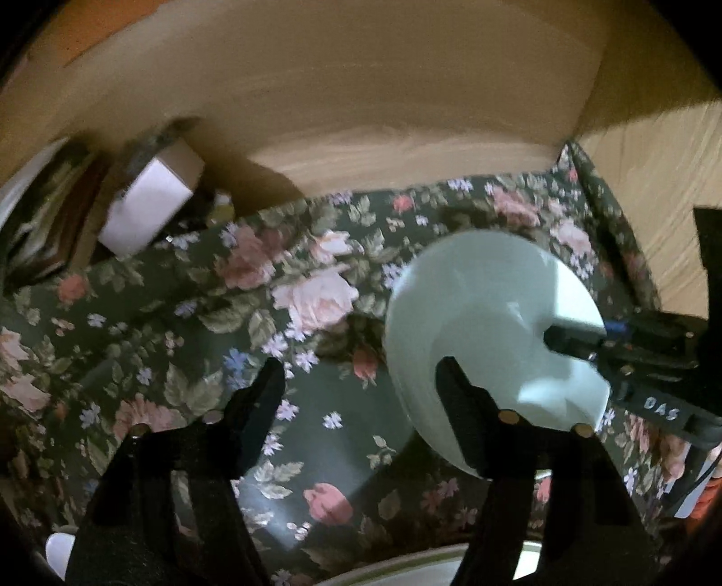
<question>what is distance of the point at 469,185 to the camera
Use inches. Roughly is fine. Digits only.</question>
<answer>11</answer>
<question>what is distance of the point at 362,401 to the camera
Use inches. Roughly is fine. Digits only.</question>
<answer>6</answer>
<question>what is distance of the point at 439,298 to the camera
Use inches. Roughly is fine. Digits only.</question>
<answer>6</answer>
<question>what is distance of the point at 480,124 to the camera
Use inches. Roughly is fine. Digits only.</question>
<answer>9</answer>
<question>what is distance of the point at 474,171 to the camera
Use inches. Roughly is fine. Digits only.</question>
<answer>11</answer>
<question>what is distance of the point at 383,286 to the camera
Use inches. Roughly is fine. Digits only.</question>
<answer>8</answer>
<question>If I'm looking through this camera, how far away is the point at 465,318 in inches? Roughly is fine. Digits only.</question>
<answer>7</answer>
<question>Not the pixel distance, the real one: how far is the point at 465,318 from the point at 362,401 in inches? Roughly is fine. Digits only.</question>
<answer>3</answer>
